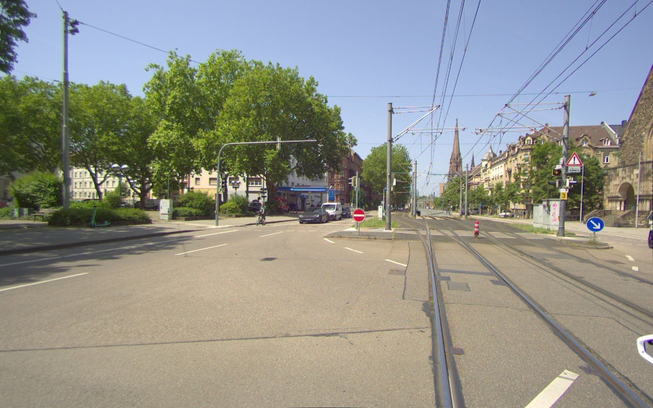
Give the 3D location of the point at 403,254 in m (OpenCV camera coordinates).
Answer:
(2.31, 1.43, 10.34)

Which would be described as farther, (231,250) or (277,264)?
(231,250)

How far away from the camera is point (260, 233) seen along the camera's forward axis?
18163 mm

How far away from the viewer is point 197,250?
1153 centimetres

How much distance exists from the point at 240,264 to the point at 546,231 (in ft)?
64.6

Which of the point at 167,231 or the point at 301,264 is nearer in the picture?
the point at 301,264

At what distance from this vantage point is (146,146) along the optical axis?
5054 cm

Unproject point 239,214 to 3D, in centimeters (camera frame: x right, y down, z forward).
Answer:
(-944, 80, 3532)

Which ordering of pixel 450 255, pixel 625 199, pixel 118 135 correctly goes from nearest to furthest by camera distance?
pixel 450 255 → pixel 625 199 → pixel 118 135

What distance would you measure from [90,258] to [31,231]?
9385mm

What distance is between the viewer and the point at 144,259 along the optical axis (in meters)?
9.62

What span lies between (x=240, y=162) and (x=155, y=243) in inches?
1035

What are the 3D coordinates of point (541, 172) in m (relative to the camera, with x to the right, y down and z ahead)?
(34.37, -5.36, 54.21)

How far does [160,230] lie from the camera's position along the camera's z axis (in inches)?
721

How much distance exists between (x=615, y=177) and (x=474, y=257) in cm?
4351

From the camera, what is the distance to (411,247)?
39.6ft

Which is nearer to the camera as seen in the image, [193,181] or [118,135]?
[118,135]

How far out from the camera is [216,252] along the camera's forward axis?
1093 centimetres

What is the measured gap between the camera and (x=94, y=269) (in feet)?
26.6

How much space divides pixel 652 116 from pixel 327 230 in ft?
149

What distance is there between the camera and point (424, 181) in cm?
5930

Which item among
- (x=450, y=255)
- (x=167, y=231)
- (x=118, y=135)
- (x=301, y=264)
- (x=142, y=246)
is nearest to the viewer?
(x=301, y=264)

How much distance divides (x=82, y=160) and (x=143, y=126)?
15.9 m
